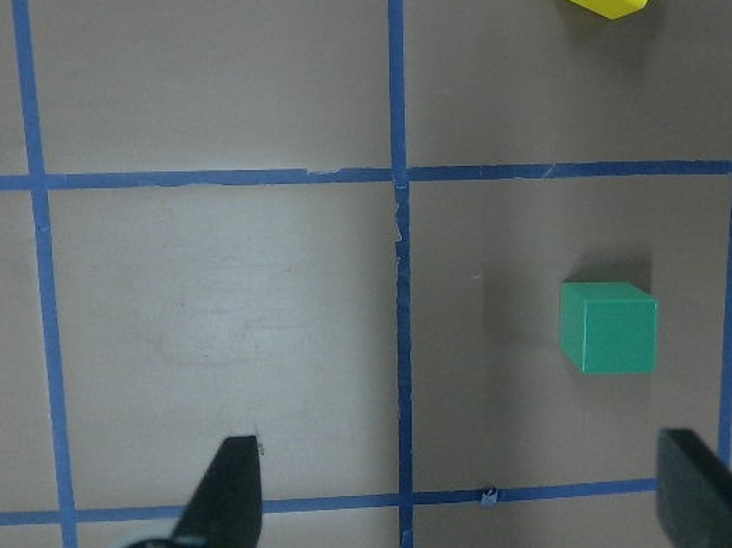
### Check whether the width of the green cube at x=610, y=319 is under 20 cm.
yes

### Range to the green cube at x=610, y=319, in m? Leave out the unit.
0.418

